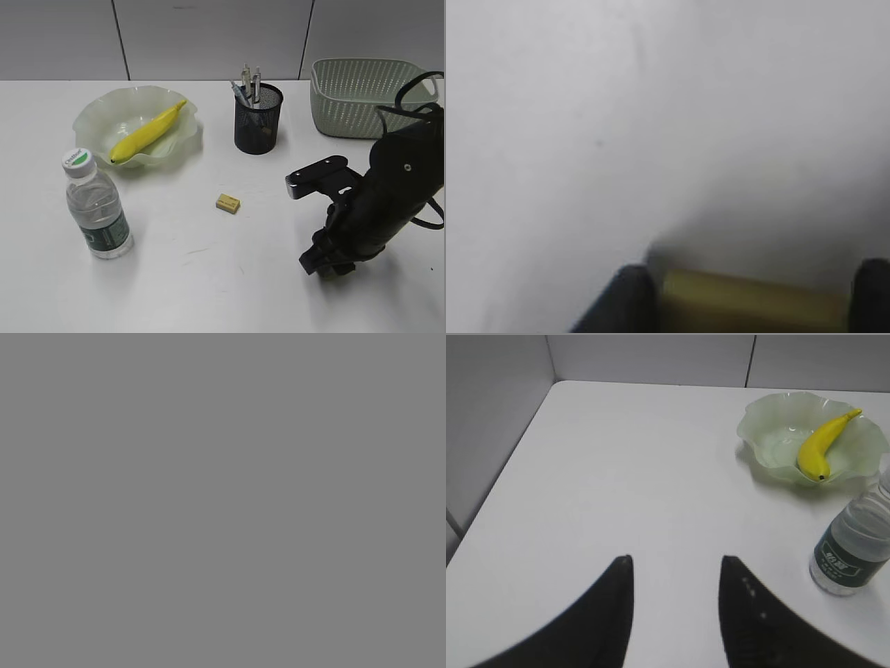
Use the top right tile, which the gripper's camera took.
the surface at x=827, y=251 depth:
10.7 centimetres
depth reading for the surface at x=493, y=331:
11.7 centimetres
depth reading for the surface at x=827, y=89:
10.0 centimetres
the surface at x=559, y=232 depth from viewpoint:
11.1 centimetres
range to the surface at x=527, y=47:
10.4 centimetres
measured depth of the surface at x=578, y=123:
10.6 centimetres
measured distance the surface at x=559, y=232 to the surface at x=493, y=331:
1.9 centimetres
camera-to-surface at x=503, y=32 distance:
10.4 centimetres
